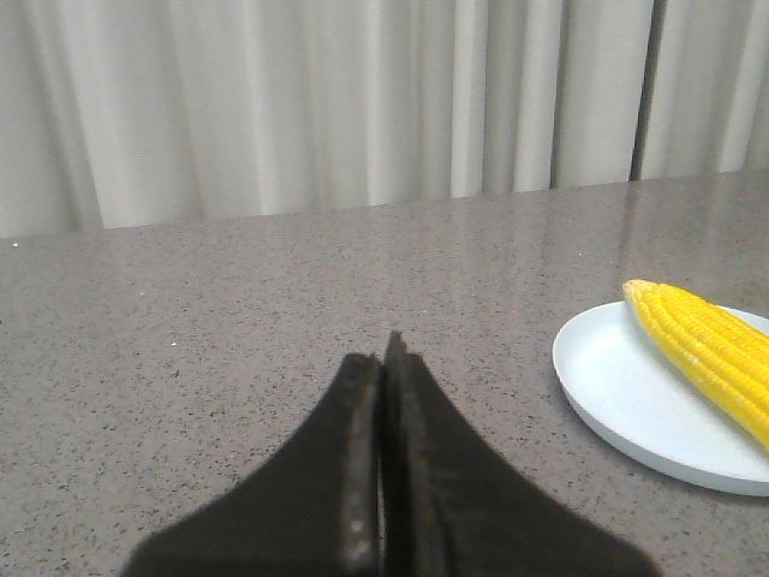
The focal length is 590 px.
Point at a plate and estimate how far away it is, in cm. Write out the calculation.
Location: (623, 387)
Edges: (567, 322), (727, 491)
Span in pixels = sqrt((727 - 567)**2 + (491 - 322)**2) = 233 px
Real span ~ 14.6 cm
Depth = focal length * real span / span in pixels = 590 * 14.6 / 233 = 37.0 cm
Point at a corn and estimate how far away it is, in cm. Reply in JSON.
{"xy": [714, 348], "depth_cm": 35.9}
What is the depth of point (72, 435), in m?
0.364
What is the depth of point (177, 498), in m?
0.316
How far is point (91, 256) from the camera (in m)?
0.617
